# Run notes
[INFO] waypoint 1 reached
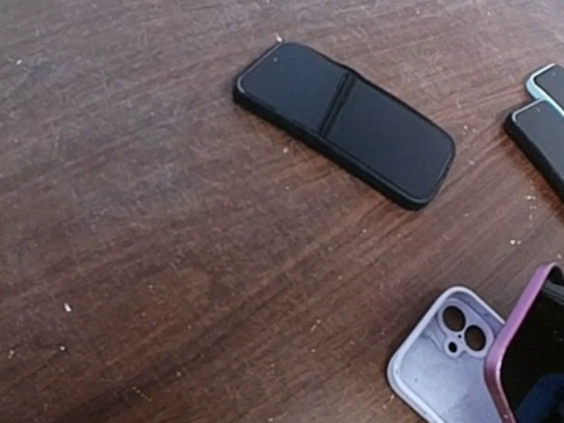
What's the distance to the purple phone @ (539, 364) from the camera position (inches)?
7in.
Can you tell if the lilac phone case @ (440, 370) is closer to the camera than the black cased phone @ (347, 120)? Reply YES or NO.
YES.
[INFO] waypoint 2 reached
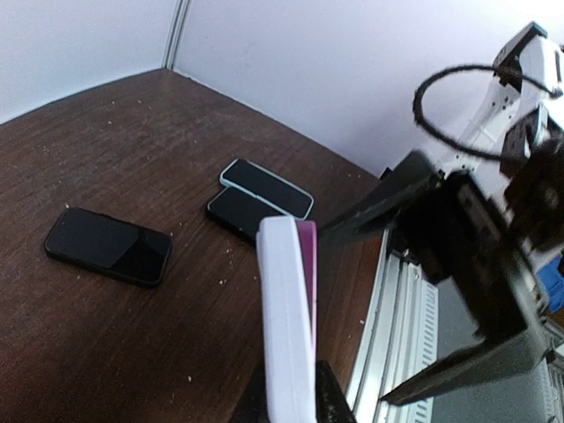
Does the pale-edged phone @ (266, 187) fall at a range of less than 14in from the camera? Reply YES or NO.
NO.
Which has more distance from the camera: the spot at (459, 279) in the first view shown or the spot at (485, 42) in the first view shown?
The spot at (485, 42) in the first view shown.
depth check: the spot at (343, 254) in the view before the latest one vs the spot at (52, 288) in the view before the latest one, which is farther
The spot at (343, 254) in the view before the latest one.
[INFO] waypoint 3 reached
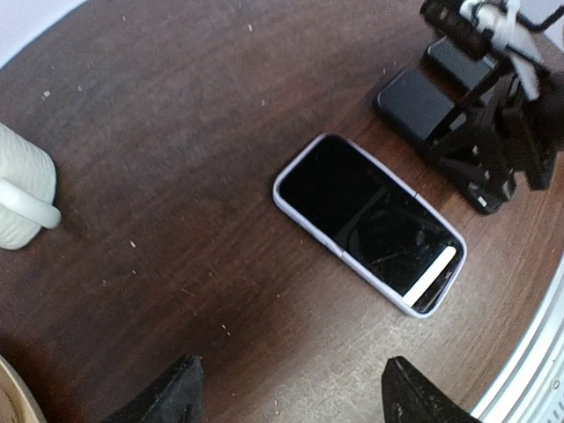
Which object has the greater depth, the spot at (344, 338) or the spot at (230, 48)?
The spot at (230, 48).
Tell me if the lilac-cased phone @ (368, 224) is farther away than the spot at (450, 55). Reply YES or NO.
NO.
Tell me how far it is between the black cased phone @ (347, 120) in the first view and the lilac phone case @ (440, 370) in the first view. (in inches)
7in.
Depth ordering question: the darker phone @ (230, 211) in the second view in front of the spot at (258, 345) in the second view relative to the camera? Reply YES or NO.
NO.
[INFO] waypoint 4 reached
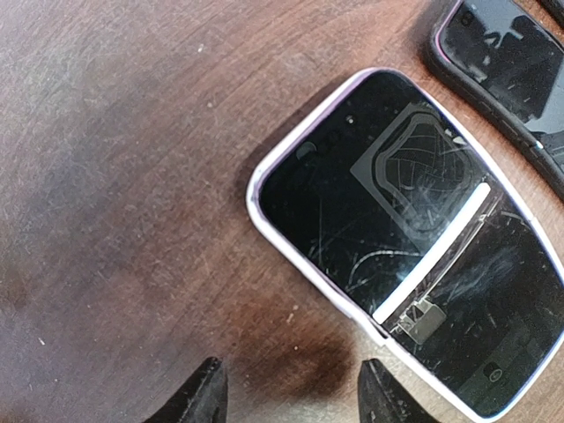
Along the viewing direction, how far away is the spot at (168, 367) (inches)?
4in.
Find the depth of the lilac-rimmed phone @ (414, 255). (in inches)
4in.
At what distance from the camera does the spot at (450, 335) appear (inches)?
4in.
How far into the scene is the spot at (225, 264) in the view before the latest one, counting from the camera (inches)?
8in.
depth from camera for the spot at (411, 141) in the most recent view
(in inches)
4in.
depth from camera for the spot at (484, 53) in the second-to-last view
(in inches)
5in.
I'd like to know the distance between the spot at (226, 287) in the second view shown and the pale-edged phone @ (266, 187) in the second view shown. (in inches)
8in.
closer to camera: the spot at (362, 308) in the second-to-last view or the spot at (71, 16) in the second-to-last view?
The spot at (362, 308) in the second-to-last view.
